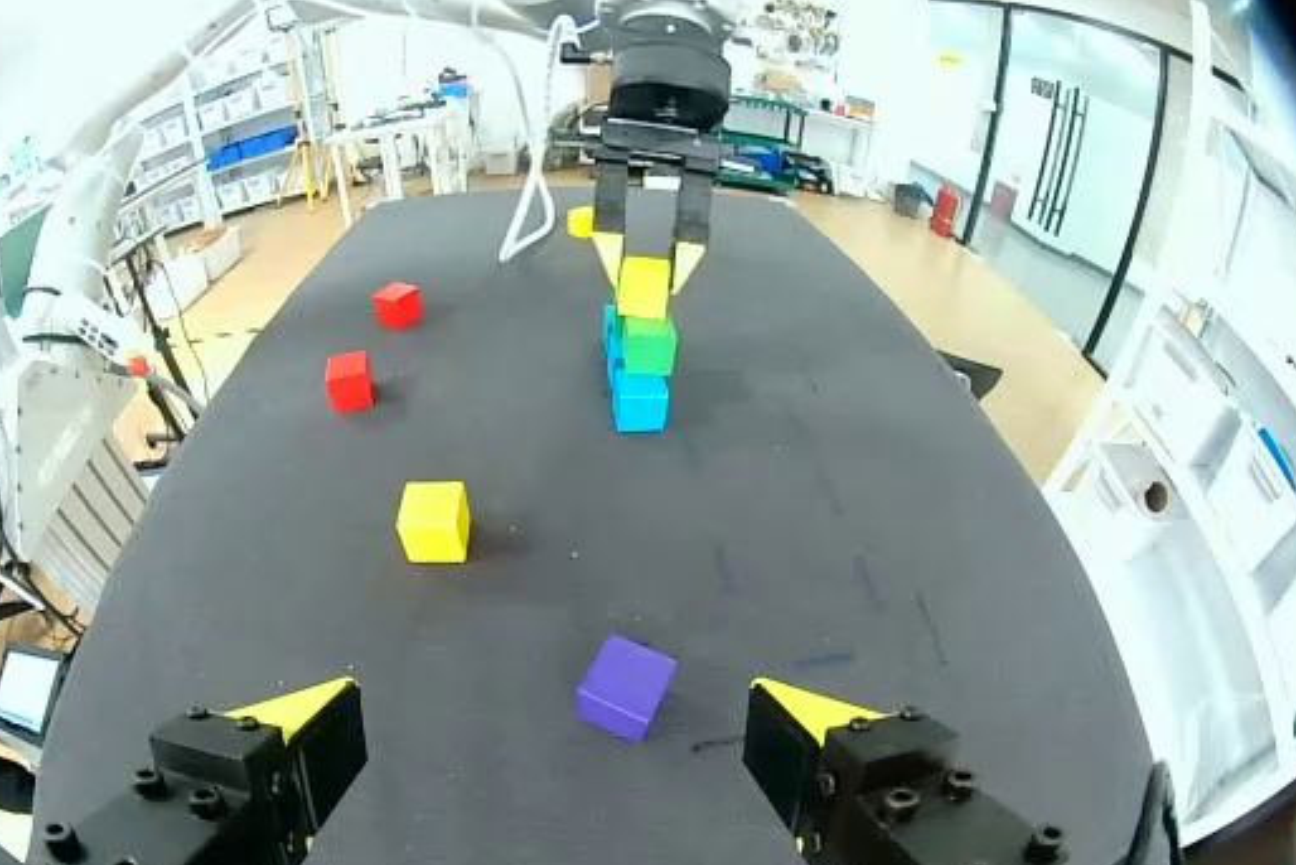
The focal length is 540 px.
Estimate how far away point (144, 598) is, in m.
0.247
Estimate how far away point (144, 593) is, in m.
0.249
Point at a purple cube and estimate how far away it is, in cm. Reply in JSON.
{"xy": [626, 689], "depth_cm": 19.1}
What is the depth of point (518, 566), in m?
0.267
